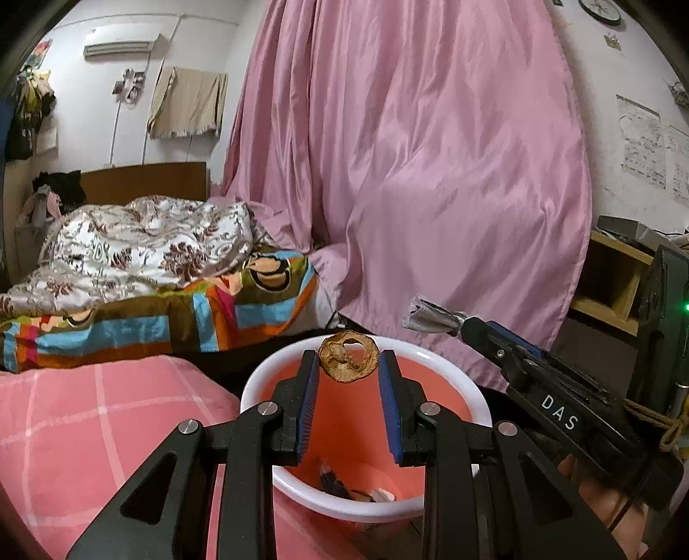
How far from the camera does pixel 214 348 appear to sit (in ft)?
1.91

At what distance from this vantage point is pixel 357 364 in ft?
0.37

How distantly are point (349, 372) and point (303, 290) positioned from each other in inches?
25.50

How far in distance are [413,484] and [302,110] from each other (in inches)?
57.46

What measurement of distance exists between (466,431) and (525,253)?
450 mm

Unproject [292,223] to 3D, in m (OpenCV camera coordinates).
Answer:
(-0.237, -0.298, 1.136)

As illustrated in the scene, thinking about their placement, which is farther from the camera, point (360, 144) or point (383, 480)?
point (360, 144)

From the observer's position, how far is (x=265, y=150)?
1399 mm

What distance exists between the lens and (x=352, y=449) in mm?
454

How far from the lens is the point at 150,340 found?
0.48m

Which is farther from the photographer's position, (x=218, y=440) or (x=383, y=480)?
(x=383, y=480)

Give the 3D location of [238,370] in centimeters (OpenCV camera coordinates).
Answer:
(-29.9, 22.2, 67.0)

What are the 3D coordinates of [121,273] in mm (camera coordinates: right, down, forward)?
(-664, -51, 571)

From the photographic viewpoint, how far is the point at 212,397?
0.25 m

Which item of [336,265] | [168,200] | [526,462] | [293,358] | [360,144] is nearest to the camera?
[526,462]

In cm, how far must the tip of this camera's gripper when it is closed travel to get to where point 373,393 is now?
29.9

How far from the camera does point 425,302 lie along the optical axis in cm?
16.7

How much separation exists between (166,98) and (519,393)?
285.9 cm

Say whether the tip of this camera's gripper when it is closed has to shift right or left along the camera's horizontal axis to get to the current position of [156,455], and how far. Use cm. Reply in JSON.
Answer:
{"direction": "left", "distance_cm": 5.3}

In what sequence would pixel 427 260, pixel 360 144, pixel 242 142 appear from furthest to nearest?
pixel 242 142 > pixel 360 144 > pixel 427 260

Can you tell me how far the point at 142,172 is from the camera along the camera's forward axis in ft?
5.53

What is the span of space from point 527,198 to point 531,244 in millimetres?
90

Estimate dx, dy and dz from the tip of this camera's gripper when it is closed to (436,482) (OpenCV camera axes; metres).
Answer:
(0.022, 0.011, -0.082)

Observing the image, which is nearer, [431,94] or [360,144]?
[431,94]

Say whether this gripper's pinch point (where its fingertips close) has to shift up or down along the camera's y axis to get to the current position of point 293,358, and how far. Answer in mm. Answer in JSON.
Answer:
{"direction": "down", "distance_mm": 56}

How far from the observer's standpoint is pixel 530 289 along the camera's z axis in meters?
0.40

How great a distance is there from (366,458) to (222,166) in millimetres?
2485
